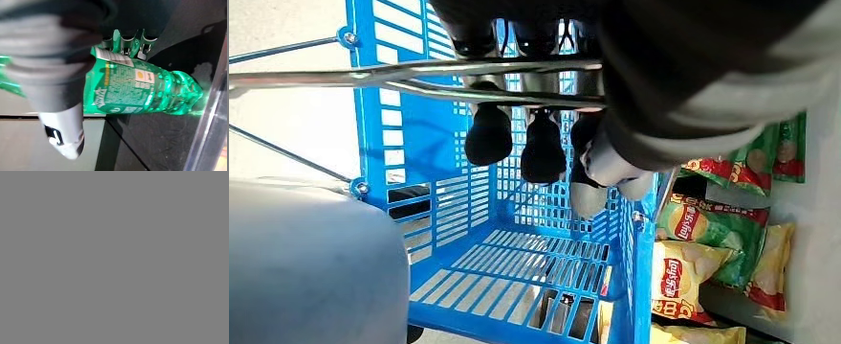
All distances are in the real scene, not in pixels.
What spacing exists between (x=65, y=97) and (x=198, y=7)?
0.27 m

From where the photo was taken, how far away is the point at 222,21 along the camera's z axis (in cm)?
16.3

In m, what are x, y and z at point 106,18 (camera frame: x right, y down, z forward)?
(-0.001, -0.044, 0.068)

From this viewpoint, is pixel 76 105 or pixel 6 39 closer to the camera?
pixel 6 39

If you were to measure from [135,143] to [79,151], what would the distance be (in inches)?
10.45

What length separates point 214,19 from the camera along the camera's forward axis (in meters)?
0.17

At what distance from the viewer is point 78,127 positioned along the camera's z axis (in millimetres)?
77

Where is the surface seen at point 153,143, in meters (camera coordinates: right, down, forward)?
(0.104, 0.121, 0.258)

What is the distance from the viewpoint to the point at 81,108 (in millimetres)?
76

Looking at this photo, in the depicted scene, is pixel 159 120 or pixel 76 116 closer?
pixel 76 116

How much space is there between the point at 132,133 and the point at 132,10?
31.1 cm

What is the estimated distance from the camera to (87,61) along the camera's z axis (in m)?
0.06

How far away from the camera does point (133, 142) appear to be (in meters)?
0.32

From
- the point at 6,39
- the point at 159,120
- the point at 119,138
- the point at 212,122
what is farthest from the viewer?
the point at 119,138

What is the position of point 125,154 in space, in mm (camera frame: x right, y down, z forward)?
(54, 195, 346)

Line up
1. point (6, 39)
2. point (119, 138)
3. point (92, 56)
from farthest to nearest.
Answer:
point (119, 138) > point (92, 56) > point (6, 39)

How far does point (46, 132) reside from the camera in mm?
73

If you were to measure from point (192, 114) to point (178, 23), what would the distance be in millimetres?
178

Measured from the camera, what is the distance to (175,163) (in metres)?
0.21

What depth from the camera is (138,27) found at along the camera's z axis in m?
0.09

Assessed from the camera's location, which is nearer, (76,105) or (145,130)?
(76,105)

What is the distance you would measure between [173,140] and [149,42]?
191 millimetres
